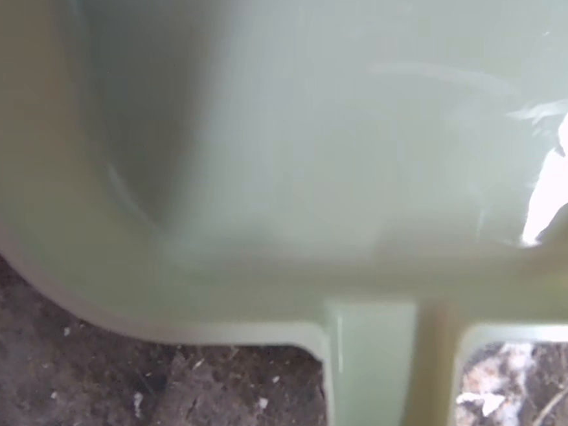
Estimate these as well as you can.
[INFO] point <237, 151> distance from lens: 0.089 meters
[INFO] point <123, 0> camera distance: 0.091 meters
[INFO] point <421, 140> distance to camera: 0.082 meters
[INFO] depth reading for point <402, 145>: 0.082 meters
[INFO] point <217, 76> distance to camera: 0.089 meters
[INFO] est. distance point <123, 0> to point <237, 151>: 0.031 meters
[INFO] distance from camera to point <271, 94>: 0.087 meters
